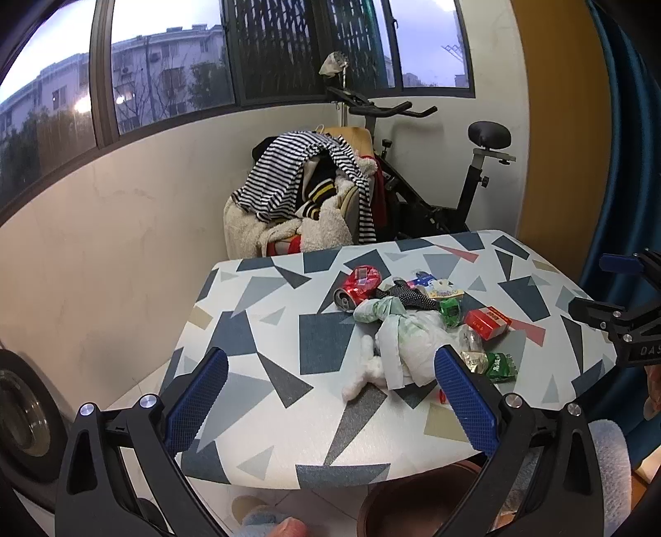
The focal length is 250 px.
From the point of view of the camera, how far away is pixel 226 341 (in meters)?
0.461

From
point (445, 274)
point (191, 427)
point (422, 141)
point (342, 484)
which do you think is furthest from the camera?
point (422, 141)

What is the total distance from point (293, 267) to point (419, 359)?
1.467 feet

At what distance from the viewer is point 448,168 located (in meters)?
1.225

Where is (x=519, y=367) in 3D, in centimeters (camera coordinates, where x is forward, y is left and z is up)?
(31.2, -31.5, -15.4)

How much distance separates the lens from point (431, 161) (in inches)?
50.14

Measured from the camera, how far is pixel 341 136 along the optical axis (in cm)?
95.2

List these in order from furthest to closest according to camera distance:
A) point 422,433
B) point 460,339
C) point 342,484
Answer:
point 460,339, point 422,433, point 342,484

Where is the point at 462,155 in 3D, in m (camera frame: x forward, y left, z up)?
(1.137, -0.724, 0.646)

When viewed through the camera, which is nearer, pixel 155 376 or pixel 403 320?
pixel 403 320

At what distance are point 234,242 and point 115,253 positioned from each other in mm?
534

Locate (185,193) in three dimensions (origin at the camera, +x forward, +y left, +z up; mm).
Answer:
(928, 617, 351)

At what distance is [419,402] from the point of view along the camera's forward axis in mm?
314

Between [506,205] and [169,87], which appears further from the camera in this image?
[506,205]

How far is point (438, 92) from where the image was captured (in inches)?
42.32

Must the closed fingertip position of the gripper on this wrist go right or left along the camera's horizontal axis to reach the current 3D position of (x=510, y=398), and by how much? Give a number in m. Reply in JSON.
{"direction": "right", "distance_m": 0.063}

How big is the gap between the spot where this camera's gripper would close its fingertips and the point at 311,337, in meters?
0.332

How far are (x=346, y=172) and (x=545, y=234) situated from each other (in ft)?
2.400

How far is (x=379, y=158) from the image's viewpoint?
3.918 ft

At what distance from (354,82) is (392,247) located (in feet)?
4.948

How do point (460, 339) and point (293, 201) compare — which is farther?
point (293, 201)

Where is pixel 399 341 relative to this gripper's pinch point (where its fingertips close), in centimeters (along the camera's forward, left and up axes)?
(18.5, -9.2, -5.3)

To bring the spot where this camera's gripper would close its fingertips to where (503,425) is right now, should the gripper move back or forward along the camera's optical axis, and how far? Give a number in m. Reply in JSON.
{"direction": "back", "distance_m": 0.074}

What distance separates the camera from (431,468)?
0.763ft

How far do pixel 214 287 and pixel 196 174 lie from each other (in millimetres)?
633

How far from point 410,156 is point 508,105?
69.2 centimetres

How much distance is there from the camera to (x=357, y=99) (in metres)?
1.118
